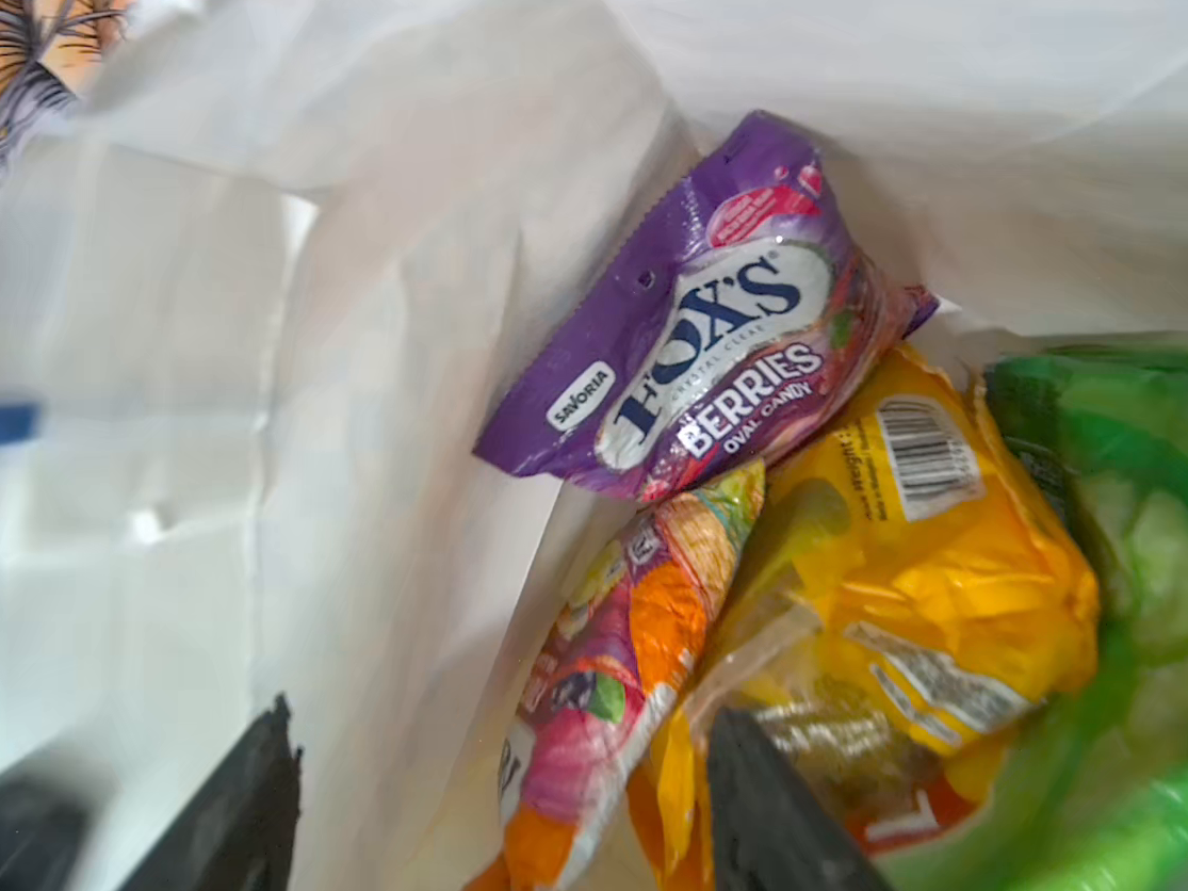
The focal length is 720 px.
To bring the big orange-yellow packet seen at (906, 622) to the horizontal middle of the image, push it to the left.
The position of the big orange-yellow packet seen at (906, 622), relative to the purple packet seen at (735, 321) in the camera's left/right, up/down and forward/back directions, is 38 mm to the right, 74 mm down and 22 mm back.
